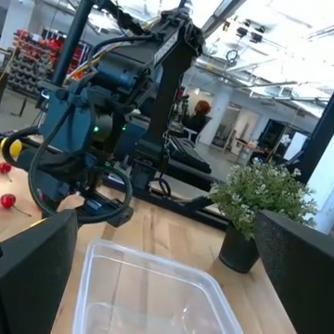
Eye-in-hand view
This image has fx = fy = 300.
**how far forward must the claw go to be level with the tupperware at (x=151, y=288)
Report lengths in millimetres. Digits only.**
228

